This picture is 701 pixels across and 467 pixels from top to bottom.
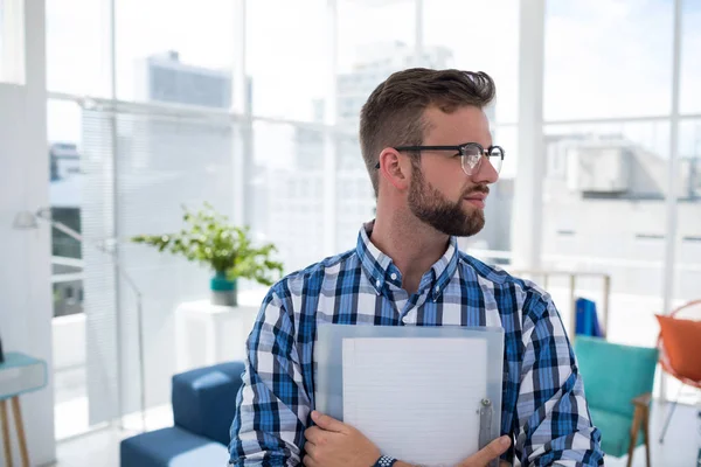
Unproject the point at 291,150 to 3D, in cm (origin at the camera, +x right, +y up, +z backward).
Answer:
(-58, 82, -611)

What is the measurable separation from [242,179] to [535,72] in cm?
282

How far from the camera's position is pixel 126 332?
461 cm

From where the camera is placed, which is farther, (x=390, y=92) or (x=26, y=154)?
(x=26, y=154)

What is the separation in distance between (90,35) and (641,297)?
4.90 meters

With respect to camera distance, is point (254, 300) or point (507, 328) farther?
point (254, 300)

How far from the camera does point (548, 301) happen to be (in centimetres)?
120

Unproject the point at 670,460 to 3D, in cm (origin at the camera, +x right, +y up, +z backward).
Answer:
(209, -148, -404)

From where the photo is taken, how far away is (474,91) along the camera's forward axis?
120 cm

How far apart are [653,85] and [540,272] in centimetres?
189

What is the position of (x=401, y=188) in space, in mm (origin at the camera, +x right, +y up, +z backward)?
(103, 91, -1258)

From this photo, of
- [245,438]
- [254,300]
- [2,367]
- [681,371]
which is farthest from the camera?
[254,300]

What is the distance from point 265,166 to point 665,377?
13.2 feet

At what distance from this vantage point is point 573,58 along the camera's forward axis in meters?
5.55

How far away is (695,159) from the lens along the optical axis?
506 centimetres

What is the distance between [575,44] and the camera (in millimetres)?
5539

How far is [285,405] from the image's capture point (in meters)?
1.17

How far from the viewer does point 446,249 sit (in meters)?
1.28

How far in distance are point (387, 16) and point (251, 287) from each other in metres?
3.24

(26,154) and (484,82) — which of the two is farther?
(26,154)

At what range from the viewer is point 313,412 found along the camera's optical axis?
1.14 metres

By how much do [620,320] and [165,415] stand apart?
402cm

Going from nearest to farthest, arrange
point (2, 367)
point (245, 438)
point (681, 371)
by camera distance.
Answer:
point (245, 438) < point (2, 367) < point (681, 371)
